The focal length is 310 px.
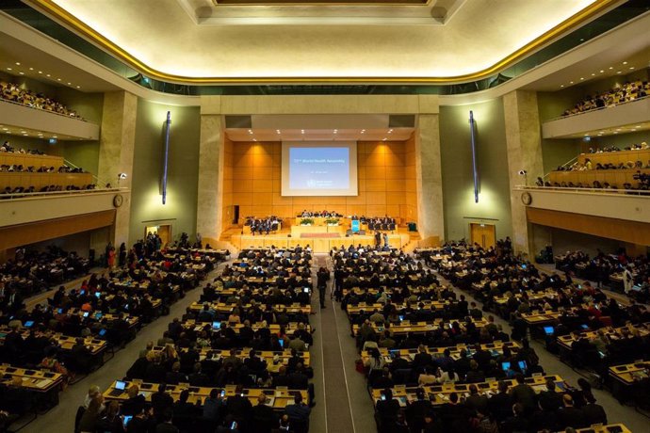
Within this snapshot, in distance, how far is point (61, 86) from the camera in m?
17.7

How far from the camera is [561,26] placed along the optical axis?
14930 millimetres

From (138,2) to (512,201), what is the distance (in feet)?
72.5

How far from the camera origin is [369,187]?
27141 mm

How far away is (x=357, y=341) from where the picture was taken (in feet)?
28.1

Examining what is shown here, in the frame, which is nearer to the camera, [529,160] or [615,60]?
[615,60]

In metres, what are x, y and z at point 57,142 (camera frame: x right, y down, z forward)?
(-15.07, -4.17, 17.70)

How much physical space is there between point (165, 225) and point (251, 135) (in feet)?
31.1

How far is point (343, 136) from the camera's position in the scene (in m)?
25.4

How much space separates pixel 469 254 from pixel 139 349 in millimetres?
15771

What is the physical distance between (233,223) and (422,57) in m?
18.7

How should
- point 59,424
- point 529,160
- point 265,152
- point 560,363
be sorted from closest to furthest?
point 59,424, point 560,363, point 529,160, point 265,152

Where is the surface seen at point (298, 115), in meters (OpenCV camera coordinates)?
(-1.87, -7.04, 21.81)

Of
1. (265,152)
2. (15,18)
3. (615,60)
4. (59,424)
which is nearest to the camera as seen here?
(59,424)

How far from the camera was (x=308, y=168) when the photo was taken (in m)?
25.9

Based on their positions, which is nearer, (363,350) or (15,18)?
(363,350)

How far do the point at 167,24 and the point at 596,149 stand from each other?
24581 millimetres

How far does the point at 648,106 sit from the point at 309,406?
16799 millimetres

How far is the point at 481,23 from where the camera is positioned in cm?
1634

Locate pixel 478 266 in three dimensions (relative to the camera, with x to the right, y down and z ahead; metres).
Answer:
(6.97, 2.29, 14.28)

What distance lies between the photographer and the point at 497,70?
19438 millimetres

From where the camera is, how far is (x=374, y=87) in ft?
70.8

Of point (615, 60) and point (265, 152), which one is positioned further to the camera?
point (265, 152)
